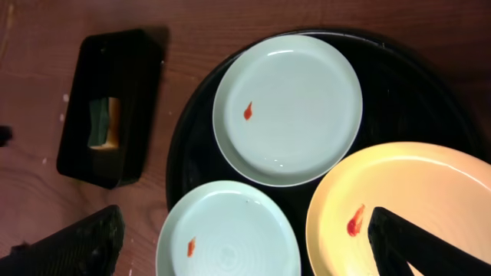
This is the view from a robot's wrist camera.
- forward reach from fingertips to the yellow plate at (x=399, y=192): 5.1 inches
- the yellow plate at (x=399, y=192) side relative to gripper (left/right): Right
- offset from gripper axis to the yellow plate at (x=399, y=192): Right 6.0 inches, down 3.1 inches
